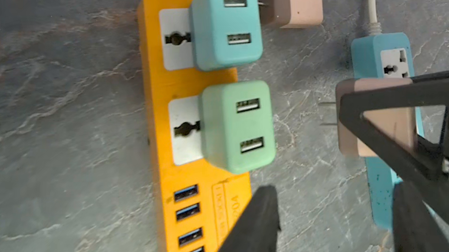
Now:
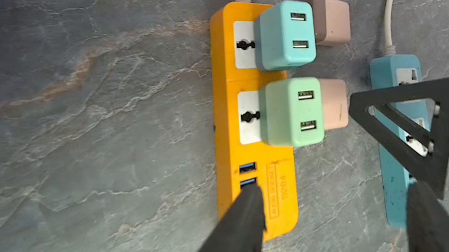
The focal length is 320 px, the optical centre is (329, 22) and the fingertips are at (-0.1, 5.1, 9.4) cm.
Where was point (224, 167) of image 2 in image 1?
[159, 191]
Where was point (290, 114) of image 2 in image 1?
[226, 132]
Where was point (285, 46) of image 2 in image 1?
[217, 42]
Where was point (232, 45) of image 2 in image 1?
[159, 41]
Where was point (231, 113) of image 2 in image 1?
[160, 127]
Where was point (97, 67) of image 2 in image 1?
out of view
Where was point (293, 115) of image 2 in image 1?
[230, 133]
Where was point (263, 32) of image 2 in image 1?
[195, 22]
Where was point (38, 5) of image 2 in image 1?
out of view
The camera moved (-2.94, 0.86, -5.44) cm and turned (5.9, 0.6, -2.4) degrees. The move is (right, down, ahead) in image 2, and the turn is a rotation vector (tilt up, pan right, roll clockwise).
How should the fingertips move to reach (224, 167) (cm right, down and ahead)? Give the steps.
In image 1: (159, 191)
Lens distortion: small
With the camera's turn undone = (159, 191) rotated by (-5.9, -0.6, 2.4) degrees = (136, 229)
Shift in x = 136 − 224 = -88 px
Pixels from centre = 136 − 329 = -193 px
Depth = (focal length × move right − pixels from centre × move ahead) / shift = (320 × (-2.94) − (-193) × (-5.44)) / (-88) = (-940.8 − 1049.92) / (-88) = -1990.72 / (-88) = 22.6 cm
Right of the camera ≈ -7.5 cm
Down from the camera ≈ 9.6 cm
From the fingertips = (right, down, depth) − fingertips = (-7.5, 9.6, 22.6) − (-0.1, 5.1, 9.4) = (-7.4, 4.5, 13.2) cm
Would closing now pinch that exact spot? no
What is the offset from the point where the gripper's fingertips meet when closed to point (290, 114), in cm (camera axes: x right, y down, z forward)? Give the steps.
In image 1: (226, 132)
Lens distortion: small
With the camera's turn undone = (226, 132) rotated by (-5.9, -0.6, 2.4) degrees = (212, 166)
Shift in x = 212 − 290 = -78 px
Pixels from centre = 212 − 329 = -117 px
Depth = (focal length × move right − pixels from centre × move ahead) / shift = (320 × (-2.94) − (-117) × (-5.44)) / (-78) = (-940.8 − 636.48) / (-78) = -1577.28 / (-78) = 20.2 cm
Right of the camera ≈ -2.5 cm
Down from the camera ≈ 5.5 cm
From the fingertips = (right, down, depth) − fingertips = (-2.5, 5.5, 20.2) − (-0.1, 5.1, 9.4) = (-2.4, 0.4, 10.8) cm
Would closing now pinch that exact spot? no
